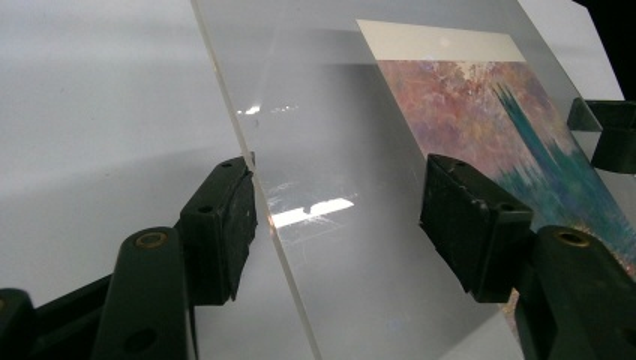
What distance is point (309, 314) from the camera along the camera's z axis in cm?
12.6

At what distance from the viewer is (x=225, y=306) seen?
4.38 inches

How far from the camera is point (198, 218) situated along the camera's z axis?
0.070 meters

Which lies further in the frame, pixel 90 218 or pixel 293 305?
pixel 293 305

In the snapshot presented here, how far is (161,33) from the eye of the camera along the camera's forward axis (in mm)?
123

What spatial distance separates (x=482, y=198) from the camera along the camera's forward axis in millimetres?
77

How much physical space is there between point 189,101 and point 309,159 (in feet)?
0.175

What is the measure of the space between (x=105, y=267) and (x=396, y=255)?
116 mm

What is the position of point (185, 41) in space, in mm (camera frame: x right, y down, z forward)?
(-52, -54, 127)

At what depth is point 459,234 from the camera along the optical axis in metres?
0.084

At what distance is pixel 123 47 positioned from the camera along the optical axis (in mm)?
115

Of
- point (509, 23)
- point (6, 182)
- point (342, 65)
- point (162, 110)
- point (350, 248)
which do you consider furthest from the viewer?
point (509, 23)

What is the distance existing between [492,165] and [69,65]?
0.539ft

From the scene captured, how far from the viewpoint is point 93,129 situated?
0.104m

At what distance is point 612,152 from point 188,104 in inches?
8.42

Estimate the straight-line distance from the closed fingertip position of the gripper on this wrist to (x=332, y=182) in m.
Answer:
0.034

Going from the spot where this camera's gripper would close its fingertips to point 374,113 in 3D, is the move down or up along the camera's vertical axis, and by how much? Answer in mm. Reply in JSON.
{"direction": "up", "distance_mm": 37}

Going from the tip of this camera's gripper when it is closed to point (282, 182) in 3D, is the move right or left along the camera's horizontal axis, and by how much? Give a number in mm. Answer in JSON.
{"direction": "left", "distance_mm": 24}

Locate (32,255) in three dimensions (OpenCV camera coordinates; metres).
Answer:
(-0.079, 0.021, 0.090)

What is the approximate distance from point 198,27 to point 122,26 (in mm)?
27

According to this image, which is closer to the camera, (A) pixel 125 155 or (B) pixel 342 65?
(A) pixel 125 155

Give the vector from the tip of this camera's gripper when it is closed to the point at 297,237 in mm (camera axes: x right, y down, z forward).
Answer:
(-18, 21, 19)

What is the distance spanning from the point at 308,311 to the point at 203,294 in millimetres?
61

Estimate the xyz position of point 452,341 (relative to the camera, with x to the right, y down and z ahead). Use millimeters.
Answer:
(65, 78, 158)

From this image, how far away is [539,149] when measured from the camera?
16.6 centimetres

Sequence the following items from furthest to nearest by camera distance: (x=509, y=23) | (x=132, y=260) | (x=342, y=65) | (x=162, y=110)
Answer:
(x=509, y=23) → (x=342, y=65) → (x=162, y=110) → (x=132, y=260)
